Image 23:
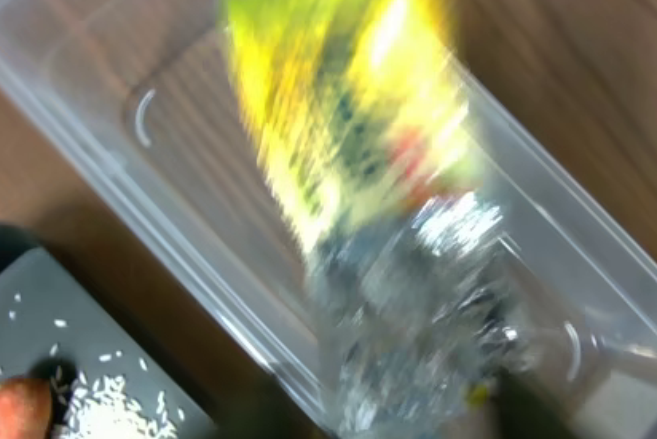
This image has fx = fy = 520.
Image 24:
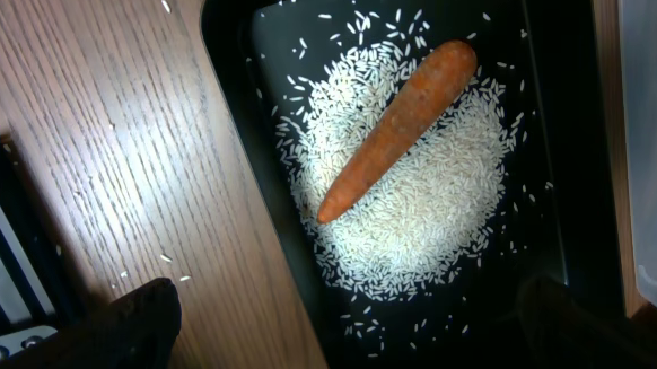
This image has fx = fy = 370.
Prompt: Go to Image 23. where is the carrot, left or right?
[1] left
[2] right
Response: [1]

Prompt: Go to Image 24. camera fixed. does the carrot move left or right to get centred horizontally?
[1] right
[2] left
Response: [2]

